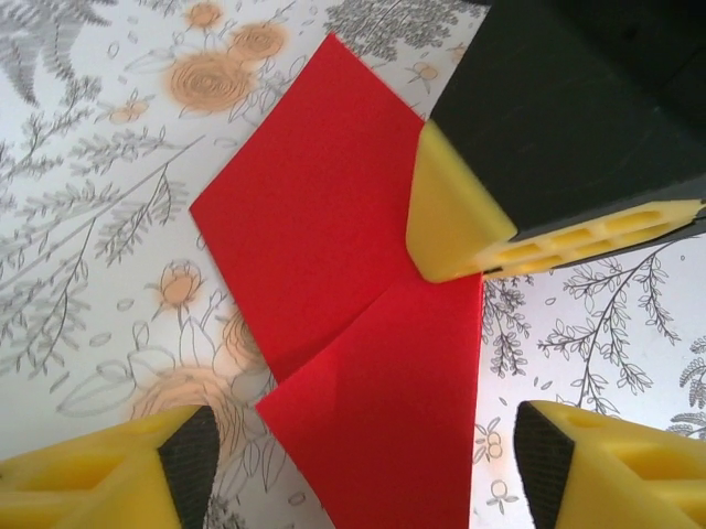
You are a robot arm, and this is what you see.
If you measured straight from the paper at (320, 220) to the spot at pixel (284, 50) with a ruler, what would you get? My estimate is 5.8 in.
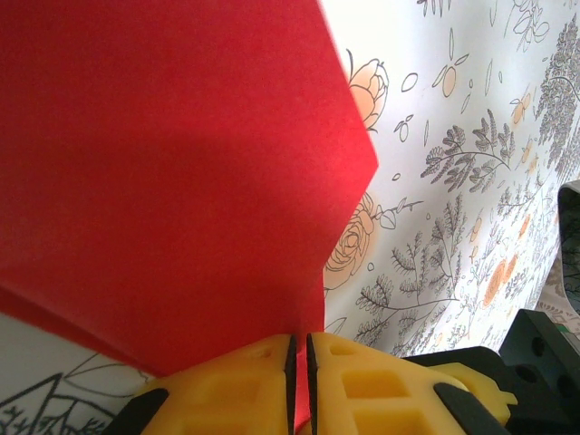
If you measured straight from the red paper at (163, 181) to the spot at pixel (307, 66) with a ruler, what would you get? My estimate is 1.4 in.
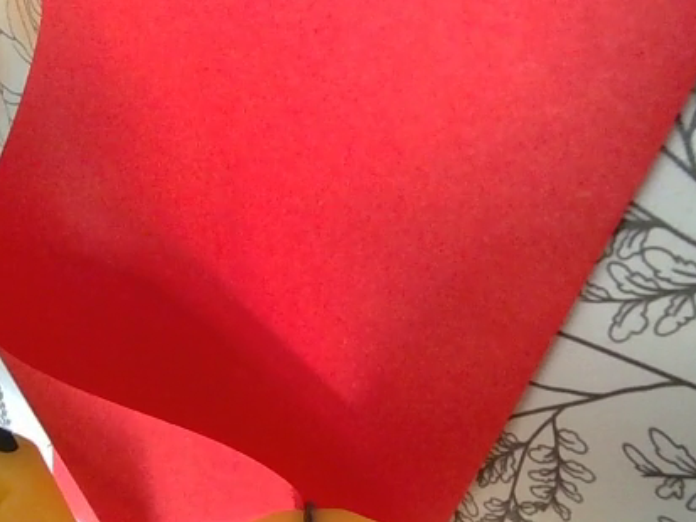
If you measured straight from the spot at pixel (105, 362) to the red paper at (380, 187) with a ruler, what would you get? My estimate is 2.6 in.
